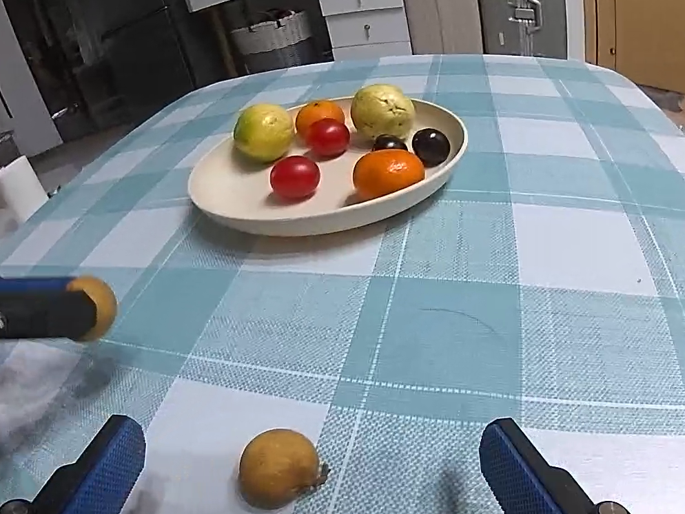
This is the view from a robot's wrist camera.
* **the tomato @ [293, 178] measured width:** 3 cm.
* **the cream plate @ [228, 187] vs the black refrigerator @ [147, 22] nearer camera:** The cream plate.
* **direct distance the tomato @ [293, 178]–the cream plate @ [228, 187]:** 7 cm.
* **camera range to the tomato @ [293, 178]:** 26 cm.
